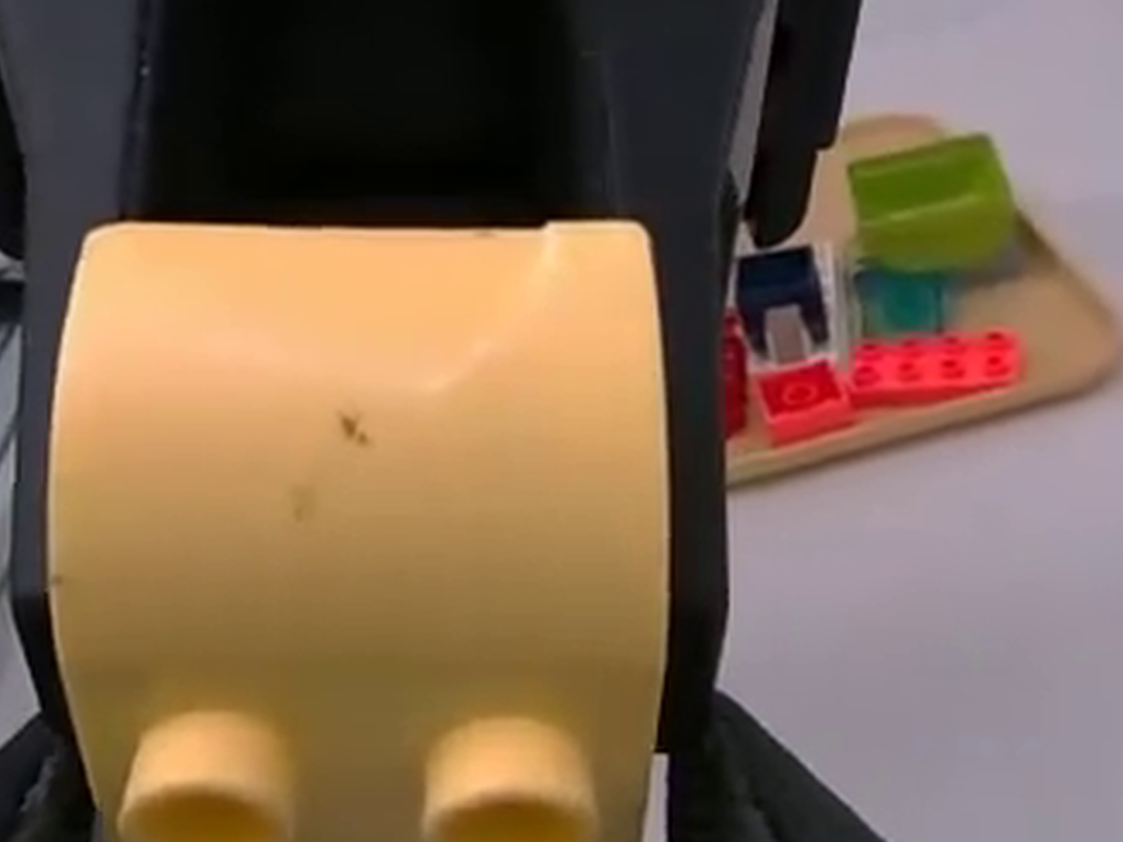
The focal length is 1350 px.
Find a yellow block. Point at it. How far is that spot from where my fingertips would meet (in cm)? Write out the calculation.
Where the fingertips would meet: at (390, 771), depth ≈ 9.5 cm
Yellow block: at (357, 460), depth ≈ 6.7 cm
Ahead = object depth - fingertip depth = 6.7 - 9.5 = -2.8 cm
Right of the fingertips ≈ -0.2 cm
Down from the fingertips ≈ -2.6 cm
Total distance = sqrt(ahead^2 + right^2 + down^2) = sqrt((-2.8)^2 + (-0.2)^2 + (-2.6)^2) = 3.8 cm
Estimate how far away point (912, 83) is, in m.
0.781
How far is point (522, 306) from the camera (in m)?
0.070
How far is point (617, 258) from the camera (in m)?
0.071
